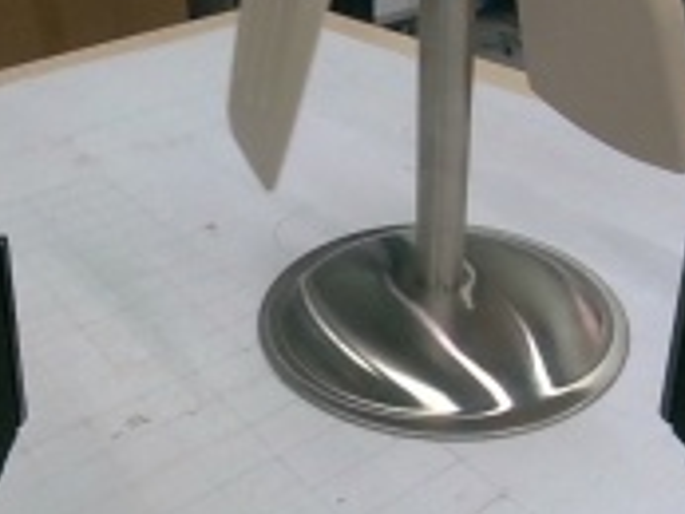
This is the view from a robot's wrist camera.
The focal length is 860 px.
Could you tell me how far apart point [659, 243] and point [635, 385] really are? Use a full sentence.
In the real scene, point [659, 243] and point [635, 385] are separated by 0.108 m, point to point.

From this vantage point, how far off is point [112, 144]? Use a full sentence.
Along the camera's viewing axis, point [112, 144] is 0.534 m out.

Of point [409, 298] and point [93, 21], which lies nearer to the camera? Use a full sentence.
Between point [93, 21] and point [409, 298], the nearer to the camera turns out to be point [409, 298].

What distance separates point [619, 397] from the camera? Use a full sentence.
The depth of point [619, 397] is 0.321 m.

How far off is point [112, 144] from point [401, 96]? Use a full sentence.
Going straight from point [401, 96] to point [112, 144] covers 0.195 m.

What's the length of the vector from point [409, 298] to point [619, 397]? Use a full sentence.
The estimated distance from point [619, 397] to point [409, 298] is 0.089 m.

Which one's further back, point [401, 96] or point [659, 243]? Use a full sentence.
Comparing point [659, 243] and point [401, 96], the more distant object is point [401, 96].

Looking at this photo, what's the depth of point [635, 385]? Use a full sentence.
Point [635, 385] appears at a camera distance of 0.325 m.

